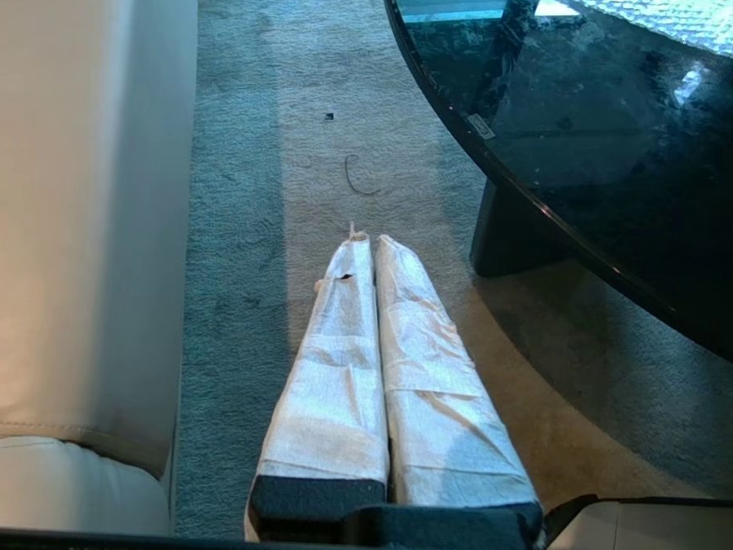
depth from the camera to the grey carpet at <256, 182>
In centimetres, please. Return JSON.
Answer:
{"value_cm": 94.8}
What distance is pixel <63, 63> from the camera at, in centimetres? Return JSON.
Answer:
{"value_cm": 42.2}
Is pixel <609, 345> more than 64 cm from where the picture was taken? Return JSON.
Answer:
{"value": true}
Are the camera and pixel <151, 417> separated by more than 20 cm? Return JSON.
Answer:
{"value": true}
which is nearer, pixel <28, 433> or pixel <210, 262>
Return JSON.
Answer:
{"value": "pixel <28, 433>"}
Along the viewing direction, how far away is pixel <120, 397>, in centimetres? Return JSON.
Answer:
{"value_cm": 36.9}
